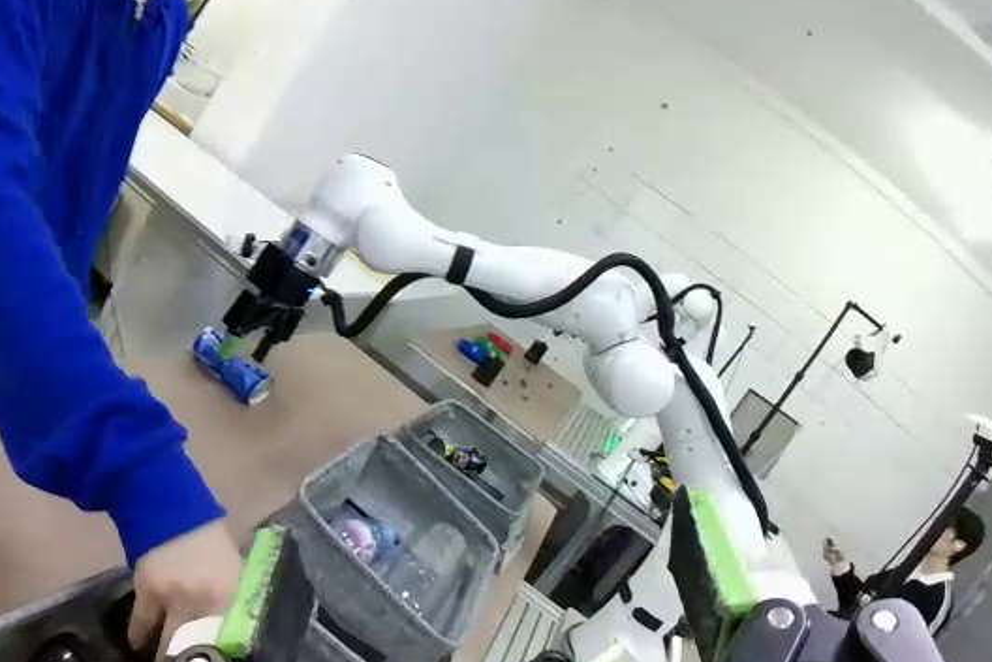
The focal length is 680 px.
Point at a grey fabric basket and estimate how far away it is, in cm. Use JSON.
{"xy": [380, 476], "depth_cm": 87.5}
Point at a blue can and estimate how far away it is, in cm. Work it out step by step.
Pixel: (243, 375)
Opposite edges: (197, 338), (266, 397)
Span in pixels = sqrt((266 - 197)^2 + (397 - 338)^2) = 91 px
Real span: about 13.3 cm
Depth = focal length * real span / span in pixels = 680 * 13.3 / 91 = 99.4 cm
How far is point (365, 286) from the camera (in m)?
1.948
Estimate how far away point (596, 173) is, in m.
3.233
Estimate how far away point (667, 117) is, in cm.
310.5
